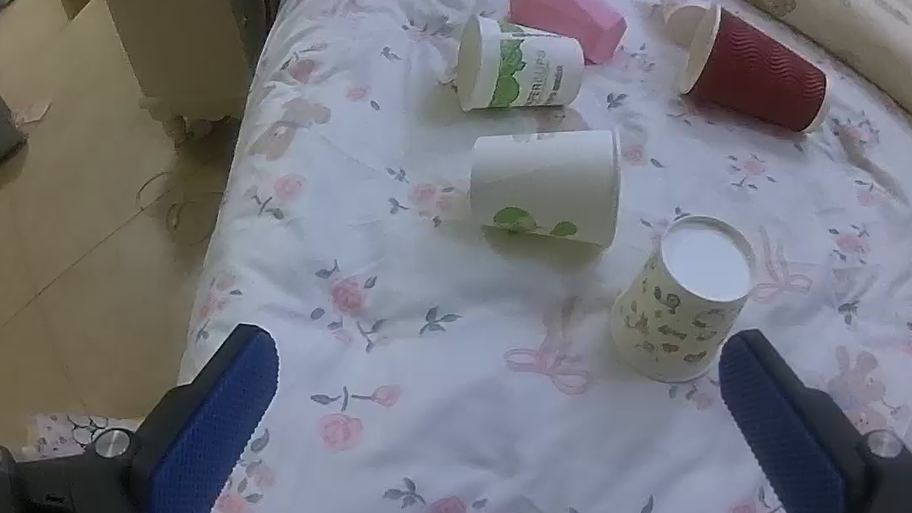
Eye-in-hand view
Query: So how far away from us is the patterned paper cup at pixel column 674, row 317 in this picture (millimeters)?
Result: 239 mm.
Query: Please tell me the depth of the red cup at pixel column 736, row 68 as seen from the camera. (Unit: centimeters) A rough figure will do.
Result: 40 cm.
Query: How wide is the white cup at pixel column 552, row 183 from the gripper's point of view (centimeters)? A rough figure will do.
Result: 6 cm.
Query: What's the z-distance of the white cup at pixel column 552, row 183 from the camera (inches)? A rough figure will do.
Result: 11 in.
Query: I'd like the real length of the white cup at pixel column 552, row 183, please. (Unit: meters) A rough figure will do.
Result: 0.08 m.
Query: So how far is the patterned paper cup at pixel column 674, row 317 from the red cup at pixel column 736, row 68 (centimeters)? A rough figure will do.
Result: 25 cm.
